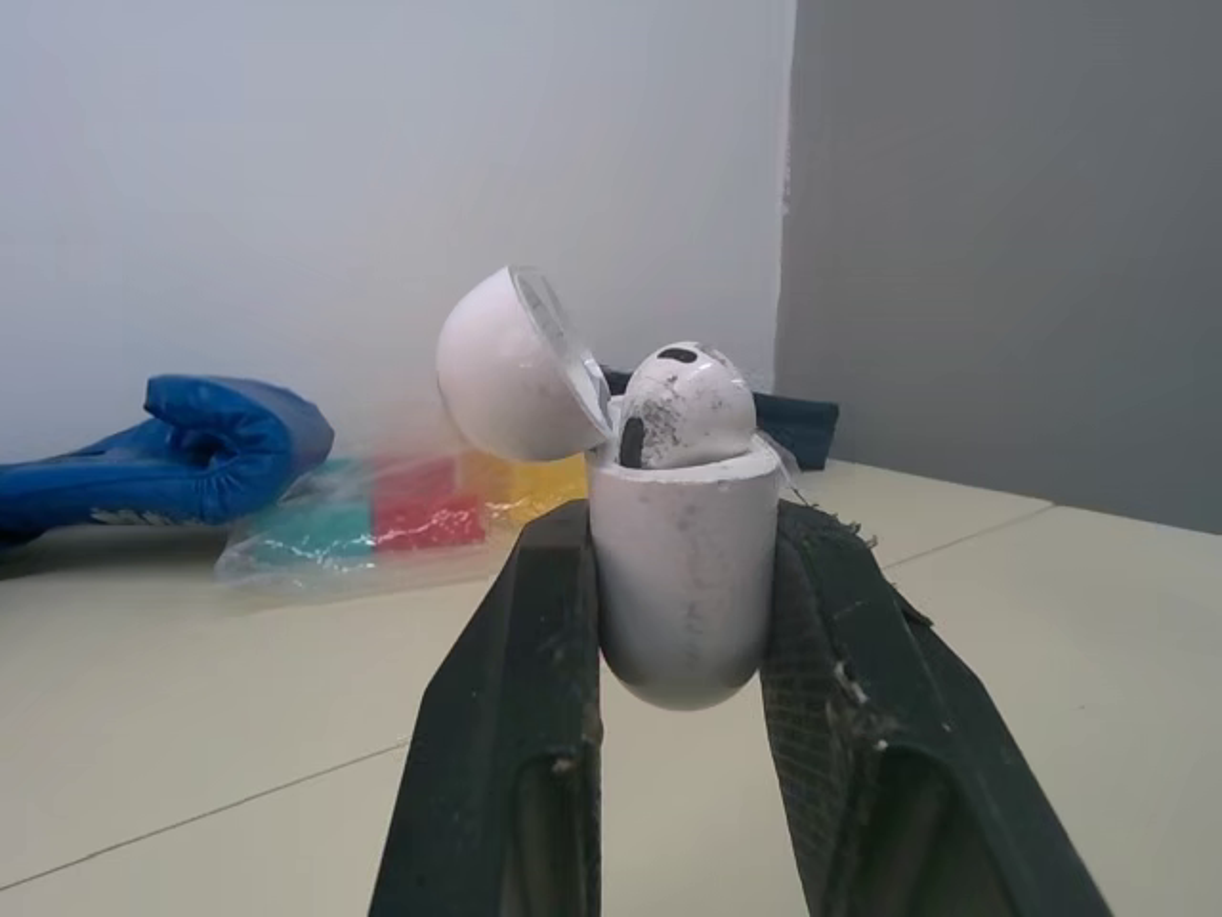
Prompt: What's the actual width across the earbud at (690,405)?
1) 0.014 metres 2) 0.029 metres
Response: 1)

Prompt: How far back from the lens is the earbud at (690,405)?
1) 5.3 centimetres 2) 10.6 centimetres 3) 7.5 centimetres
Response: 3)

